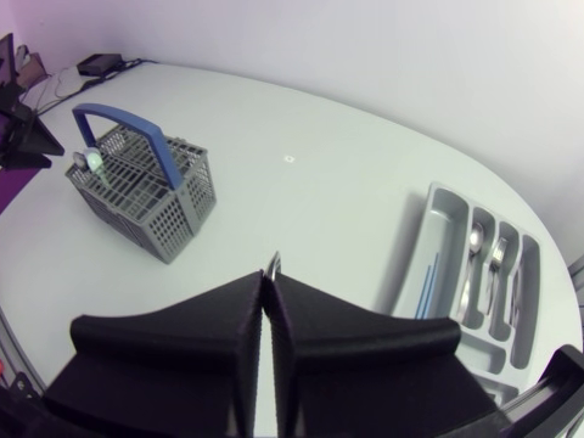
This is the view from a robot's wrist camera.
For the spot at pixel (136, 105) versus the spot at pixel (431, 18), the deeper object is the spot at pixel (136, 105).
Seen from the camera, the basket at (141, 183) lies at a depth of 33.3 cm.
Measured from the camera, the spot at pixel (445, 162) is 57.2 cm away.
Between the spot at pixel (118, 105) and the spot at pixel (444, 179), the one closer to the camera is the spot at pixel (444, 179).
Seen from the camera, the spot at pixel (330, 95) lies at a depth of 69.4 cm.
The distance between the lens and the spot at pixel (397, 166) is 55.2 cm.
